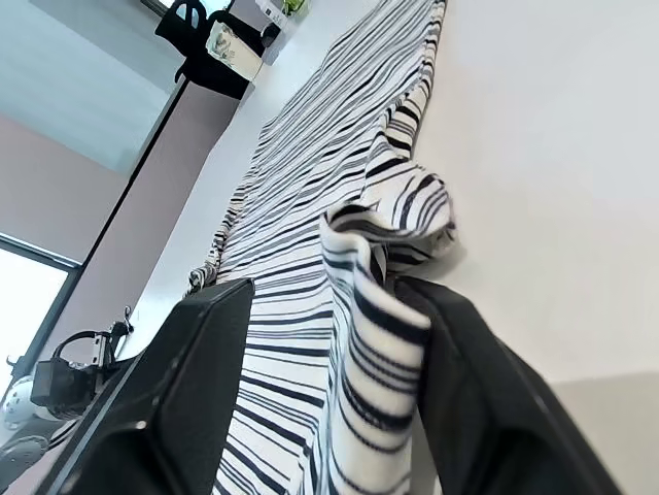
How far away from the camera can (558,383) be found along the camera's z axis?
76mm

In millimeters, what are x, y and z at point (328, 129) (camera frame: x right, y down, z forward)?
(1, -117, 270)

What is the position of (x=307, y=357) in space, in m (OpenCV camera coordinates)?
(-0.011, 0.047, 0.162)

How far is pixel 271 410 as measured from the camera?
0.552ft

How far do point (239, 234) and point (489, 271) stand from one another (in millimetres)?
321

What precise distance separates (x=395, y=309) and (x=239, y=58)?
971 millimetres

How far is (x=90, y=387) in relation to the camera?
338 millimetres

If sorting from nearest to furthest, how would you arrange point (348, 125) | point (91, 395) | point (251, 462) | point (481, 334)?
point (481, 334) < point (251, 462) < point (348, 125) < point (91, 395)

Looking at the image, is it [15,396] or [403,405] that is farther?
[15,396]

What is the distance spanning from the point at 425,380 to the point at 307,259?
0.140 meters

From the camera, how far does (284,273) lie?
223 mm

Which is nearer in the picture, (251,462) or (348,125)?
(251,462)

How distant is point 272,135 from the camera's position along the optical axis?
437mm

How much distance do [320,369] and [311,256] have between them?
7.7 centimetres

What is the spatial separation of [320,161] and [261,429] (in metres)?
0.197

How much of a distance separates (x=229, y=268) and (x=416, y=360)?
12.22 inches

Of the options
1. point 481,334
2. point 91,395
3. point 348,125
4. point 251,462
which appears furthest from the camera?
point 91,395

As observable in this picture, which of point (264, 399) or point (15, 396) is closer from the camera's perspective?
point (264, 399)

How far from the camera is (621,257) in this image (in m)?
0.076

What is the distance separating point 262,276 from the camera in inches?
10.02

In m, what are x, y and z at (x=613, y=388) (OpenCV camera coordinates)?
(0.063, 0.027, 0.069)

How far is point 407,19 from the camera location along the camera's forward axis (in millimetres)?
229

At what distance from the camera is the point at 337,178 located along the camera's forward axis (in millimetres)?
218
